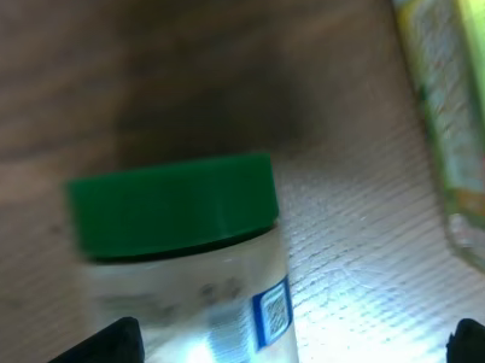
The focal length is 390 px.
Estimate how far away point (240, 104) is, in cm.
16.3
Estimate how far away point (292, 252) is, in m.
0.17
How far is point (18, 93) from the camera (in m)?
0.16
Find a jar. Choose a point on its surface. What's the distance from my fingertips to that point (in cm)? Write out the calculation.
Where the fingertips would meet: pixel (288, 340), depth ≈ 9.5 cm
Jar: pixel (177, 233), depth ≈ 10.4 cm
Forward = object depth - fingertip depth = 10.4 - 9.5 = 0.9 cm
Right of the fingertips ≈ -2.9 cm
Down from the fingertips ≈ -2.5 cm
Total distance = √(forward² + right² + down²) = √(0.9² + (-2.9)² + (-2.5)²) = 3.9 cm
